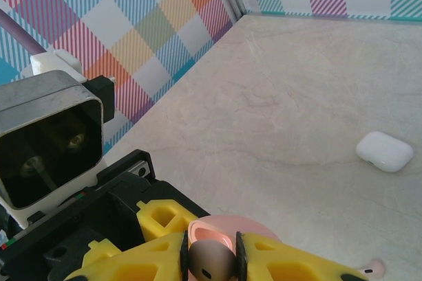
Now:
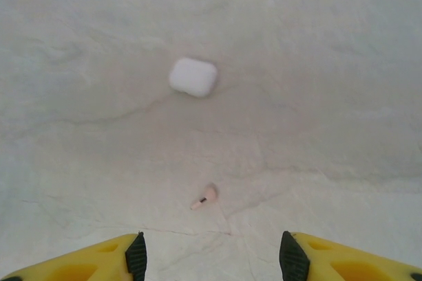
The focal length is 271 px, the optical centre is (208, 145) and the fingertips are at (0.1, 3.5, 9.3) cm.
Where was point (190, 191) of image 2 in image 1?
[352, 257]
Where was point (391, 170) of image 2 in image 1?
out of view
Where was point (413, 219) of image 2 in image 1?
out of view
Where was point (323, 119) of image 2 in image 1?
out of view
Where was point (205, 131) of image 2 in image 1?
[384, 205]
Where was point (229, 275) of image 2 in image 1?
out of view
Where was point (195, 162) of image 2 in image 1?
[365, 231]
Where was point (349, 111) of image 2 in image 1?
out of view
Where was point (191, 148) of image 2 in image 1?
[363, 216]
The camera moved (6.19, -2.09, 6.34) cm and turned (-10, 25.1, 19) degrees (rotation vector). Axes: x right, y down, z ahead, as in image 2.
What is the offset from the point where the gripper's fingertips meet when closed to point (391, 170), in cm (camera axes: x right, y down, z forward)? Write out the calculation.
Same point in image 1: out of view, so can't triangulate
Estimated depth ≈ 26.2 cm
Right of the camera ≈ 17.9 cm
Down from the camera ≈ 2.4 cm
From the fingertips = (right, down, depth) - fingertips = (17.9, 2.4, 26.2) - (0.1, 3.5, 9.3) = (17.8, -1.1, 16.9) cm
Is that point where the fingertips would close? no
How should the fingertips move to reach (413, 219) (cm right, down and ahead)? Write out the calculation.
Same point in image 1: out of view, so can't triangulate
Estimated depth ≈ 24.5 cm
Right of the camera ≈ 18.8 cm
Down from the camera ≈ 6.8 cm
From the fingertips = (right, down, depth) - fingertips = (18.8, 6.8, 24.5) - (0.1, 3.5, 9.3) = (18.7, 3.3, 15.2) cm
Is that point where the fingertips would close? no
